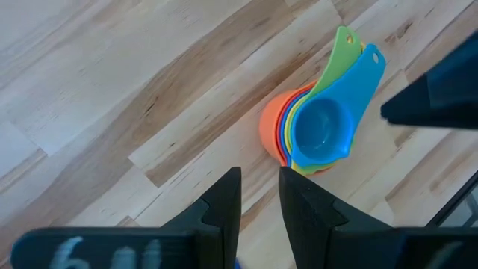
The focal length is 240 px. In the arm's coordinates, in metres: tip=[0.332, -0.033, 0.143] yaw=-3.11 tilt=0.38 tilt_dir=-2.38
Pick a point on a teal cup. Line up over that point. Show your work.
Teal cup: pixel (324, 122)
Spot straight below the gripper: (208, 141)
Error right in the image ~ 0.106 m
Error up in the image ~ 0.021 m
Image right, in the arm's axes = (cos(yaw), sin(yaw)) = (cos(-3.11), sin(-3.11)) = (-1.000, -0.032)
Image up, in the arm's axes = (-sin(yaw), cos(yaw)) = (0.032, -1.000)
Move = error right * image right + error up * image up = 0.106 * (-1.000, -0.032) + 0.021 * (0.032, -1.000) = (-0.105, -0.024) m
Target = tip + move = (0.332, -0.033) + (-0.105, -0.024) = (0.227, -0.057) m
Length of the move = sqrt((-0.105)**2 + (-0.024)**2) = 0.108 m
Lined up already (within 0.02 m)? 0.108 >= 0.02, so no
